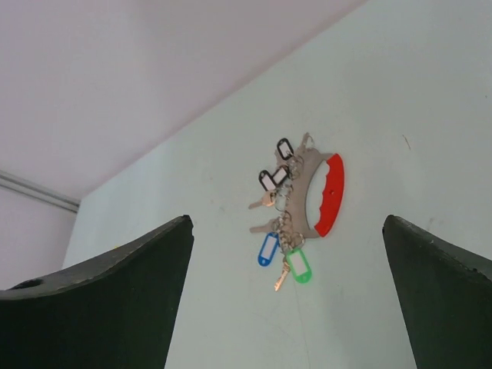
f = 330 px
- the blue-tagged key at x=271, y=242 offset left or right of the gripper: left by 0.024 meters
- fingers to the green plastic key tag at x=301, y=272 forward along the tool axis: 0.093 meters
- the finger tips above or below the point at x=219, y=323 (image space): above
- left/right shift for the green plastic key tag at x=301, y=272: right by 0.015 meters
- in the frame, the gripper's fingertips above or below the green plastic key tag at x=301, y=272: above
